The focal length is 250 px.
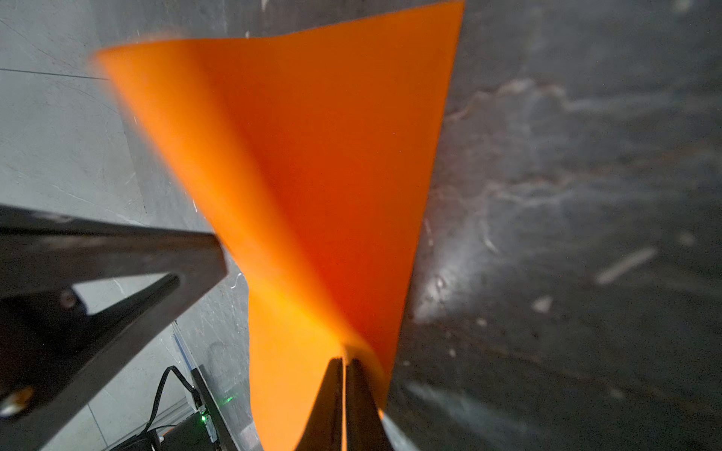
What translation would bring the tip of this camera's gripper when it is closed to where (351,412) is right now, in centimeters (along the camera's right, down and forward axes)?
(0.2, -0.4, -2.7)

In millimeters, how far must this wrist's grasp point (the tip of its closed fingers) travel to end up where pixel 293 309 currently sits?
34

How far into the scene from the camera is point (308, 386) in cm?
11.9

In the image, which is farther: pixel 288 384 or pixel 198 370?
pixel 198 370

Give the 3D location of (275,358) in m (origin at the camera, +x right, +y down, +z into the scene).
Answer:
(-0.040, 0.071, 0.144)

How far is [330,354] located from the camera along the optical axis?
100mm

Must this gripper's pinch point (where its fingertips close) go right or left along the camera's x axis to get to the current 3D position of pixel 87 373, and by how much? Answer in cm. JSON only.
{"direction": "left", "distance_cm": 8.3}

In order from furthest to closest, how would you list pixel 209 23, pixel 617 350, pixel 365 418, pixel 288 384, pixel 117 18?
pixel 117 18 > pixel 288 384 > pixel 209 23 > pixel 365 418 > pixel 617 350

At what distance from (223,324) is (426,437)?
206 mm

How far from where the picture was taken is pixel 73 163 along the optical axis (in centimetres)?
44.3

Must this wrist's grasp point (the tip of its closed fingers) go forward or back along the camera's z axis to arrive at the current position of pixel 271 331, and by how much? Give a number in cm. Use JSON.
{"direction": "forward", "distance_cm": 4.5}

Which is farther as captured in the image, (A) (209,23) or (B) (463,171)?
(A) (209,23)

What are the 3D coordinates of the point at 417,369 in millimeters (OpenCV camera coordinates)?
(21, 39, 73)

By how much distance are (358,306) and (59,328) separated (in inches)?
4.09

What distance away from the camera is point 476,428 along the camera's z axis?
0.06 meters

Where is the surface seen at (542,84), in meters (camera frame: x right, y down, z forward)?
(0.031, -0.021, 0.040)

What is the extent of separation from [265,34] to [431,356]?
107mm

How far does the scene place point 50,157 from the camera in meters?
0.42

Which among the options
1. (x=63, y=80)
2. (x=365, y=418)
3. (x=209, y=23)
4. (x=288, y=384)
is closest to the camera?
(x=365, y=418)

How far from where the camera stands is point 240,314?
0.604ft

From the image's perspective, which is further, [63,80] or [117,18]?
[63,80]

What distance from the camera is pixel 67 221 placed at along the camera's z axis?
3.18 inches

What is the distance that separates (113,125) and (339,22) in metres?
0.60

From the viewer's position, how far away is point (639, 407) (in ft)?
0.13

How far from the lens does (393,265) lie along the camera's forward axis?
6.9 cm

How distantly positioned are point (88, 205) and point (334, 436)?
0.63 m

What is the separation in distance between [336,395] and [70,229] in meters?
0.09
